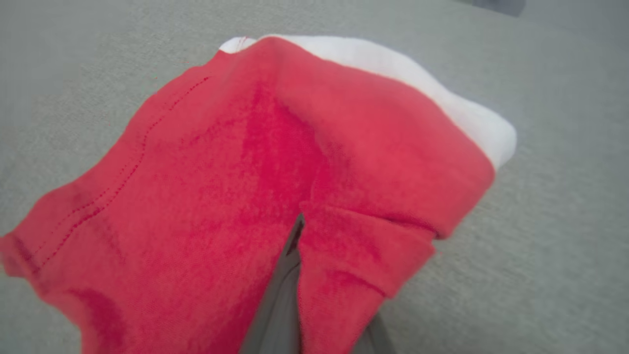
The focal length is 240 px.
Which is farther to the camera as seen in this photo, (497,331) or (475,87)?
(475,87)

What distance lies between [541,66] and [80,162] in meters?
0.325

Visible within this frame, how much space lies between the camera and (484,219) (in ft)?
0.385

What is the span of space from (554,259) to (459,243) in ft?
0.143

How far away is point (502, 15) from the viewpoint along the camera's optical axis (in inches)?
7.38

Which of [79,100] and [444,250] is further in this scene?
[79,100]

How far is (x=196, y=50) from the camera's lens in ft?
0.638

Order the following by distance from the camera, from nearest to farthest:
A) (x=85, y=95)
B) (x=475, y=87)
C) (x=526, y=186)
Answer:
(x=526, y=186) < (x=475, y=87) < (x=85, y=95)

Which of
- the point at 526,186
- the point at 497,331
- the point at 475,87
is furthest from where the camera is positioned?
the point at 475,87

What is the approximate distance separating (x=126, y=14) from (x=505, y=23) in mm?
353

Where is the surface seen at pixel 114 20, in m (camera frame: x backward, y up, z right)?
(-0.237, 0.159, -0.202)

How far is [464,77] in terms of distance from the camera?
6.34 inches

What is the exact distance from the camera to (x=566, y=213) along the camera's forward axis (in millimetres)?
116

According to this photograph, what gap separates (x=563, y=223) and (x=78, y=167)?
28.4 cm

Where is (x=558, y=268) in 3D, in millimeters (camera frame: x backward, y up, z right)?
(-105, -42, 112)

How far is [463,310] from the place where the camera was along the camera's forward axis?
10.2cm

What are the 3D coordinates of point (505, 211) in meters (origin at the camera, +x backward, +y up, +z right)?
(-0.118, -0.018, 0.096)

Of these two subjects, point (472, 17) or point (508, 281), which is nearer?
point (508, 281)

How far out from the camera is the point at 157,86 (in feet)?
0.584

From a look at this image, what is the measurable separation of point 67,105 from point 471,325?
0.297 meters

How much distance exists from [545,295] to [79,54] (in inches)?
14.74

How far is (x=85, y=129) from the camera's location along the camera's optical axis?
0.169 m

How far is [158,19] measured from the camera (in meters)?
0.226
